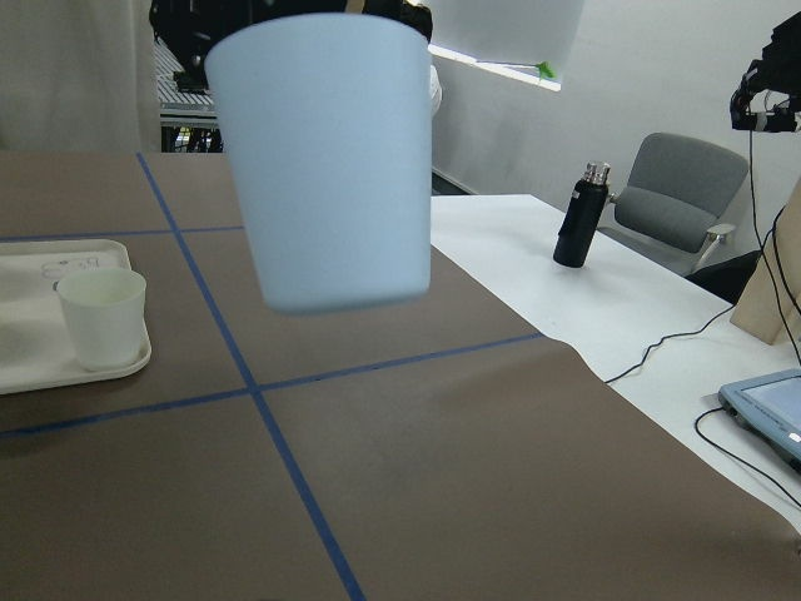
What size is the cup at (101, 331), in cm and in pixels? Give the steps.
Physical size ≈ 10.0 cm
Opposite edges: (101, 268), (101, 369)
Size in pixels = 369 − 268 = 101 px
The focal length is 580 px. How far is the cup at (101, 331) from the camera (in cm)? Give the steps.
Depth = focal length × physical size / size in pixels = 580 × 10.0 / 101 = 57.4 cm
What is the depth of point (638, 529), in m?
0.505
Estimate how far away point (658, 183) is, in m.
2.497
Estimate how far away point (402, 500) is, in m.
0.491
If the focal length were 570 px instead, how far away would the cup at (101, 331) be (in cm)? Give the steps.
Depth = focal length × physical size / size in pixels = 570 × 10.0 / 101 = 56.4 cm
